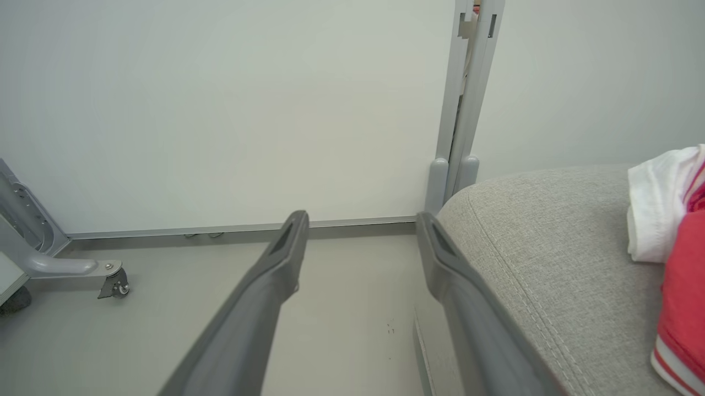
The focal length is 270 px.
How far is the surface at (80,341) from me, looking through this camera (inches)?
20.4 inches.
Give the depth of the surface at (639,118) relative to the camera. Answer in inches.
21.4 inches.
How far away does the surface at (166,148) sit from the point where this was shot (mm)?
552 millimeters.
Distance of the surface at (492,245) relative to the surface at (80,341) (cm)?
77.2 centimeters.
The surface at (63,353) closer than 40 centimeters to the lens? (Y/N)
N.
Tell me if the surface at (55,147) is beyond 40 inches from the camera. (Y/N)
N.
